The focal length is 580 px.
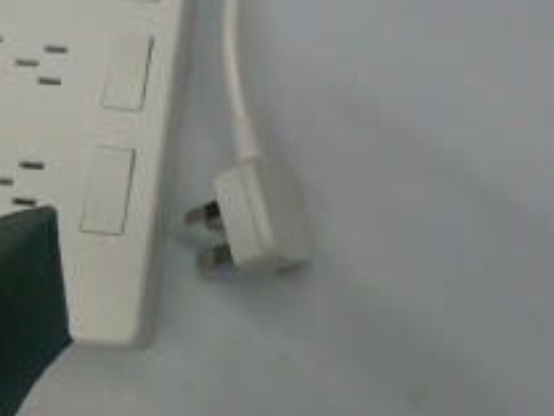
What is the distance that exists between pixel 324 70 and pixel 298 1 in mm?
35

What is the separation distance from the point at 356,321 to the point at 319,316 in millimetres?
13

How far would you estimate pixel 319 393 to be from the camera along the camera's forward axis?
0.199 metres

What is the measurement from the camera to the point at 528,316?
20.9cm

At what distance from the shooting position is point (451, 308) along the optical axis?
8.24 inches

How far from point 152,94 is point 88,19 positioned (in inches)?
1.50

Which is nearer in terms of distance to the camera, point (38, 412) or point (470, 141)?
point (38, 412)

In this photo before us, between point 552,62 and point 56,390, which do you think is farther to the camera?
point 552,62

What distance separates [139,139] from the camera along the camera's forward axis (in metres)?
0.195

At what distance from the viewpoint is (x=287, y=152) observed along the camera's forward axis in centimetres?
22.3

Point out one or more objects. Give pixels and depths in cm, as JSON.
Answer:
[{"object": "plug", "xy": [253, 221], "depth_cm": 18.1}]

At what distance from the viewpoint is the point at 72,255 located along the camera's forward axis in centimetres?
18.4

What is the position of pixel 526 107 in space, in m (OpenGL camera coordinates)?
(0.102, 0.041, -0.233)

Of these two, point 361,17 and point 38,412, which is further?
point 361,17

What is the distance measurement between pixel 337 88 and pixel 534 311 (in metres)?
0.112

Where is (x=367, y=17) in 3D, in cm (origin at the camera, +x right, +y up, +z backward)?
(3.8, 8.1, -24.2)

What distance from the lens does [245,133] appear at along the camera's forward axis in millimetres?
200

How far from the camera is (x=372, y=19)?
24.2 cm
